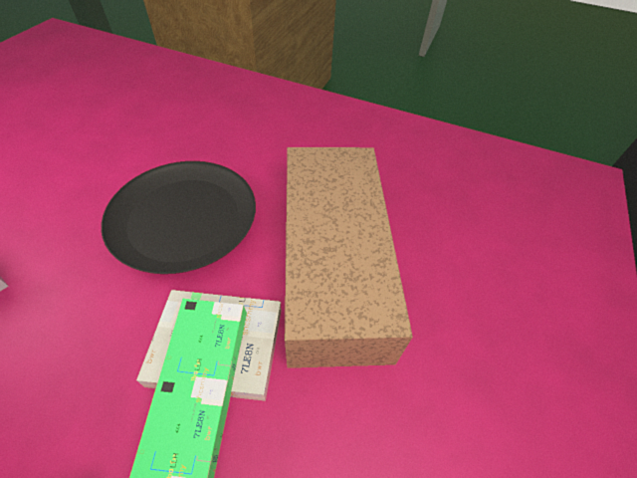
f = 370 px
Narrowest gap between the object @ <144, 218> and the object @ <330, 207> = 0.040 meters
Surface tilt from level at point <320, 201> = 0°
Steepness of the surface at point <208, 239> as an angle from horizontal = 0°
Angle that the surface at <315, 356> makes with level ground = 90°
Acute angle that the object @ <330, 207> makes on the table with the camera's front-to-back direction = 5°
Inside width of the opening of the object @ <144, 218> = 0.178 meters
